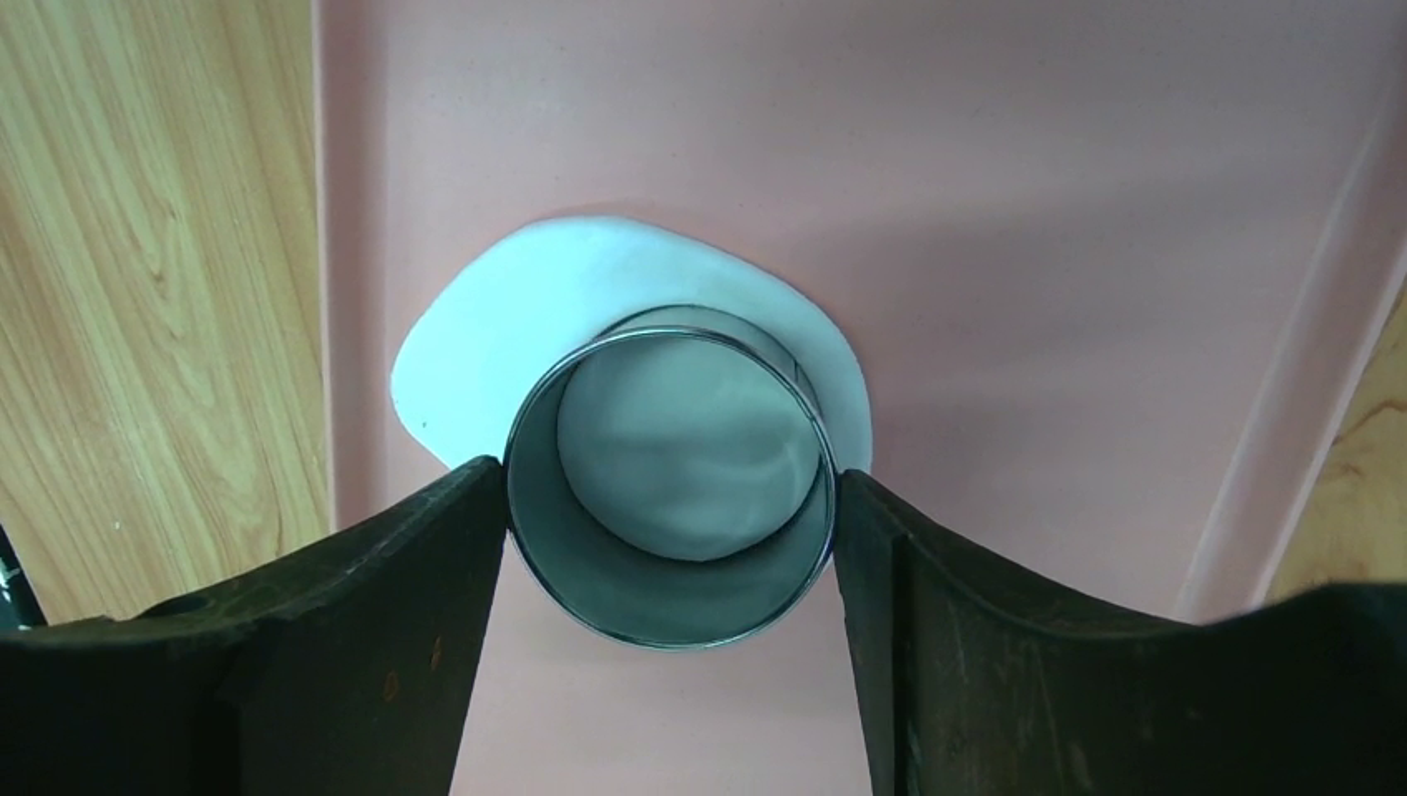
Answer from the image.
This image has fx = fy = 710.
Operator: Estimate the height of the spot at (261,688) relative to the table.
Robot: About 11.7 centimeters.
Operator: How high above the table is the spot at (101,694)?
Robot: About 13.0 centimeters.
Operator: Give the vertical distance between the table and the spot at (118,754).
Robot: About 13.0 centimeters.
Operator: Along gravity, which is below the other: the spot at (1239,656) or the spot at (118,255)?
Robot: The spot at (118,255).
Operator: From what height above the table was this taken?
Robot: About 16.4 centimeters.
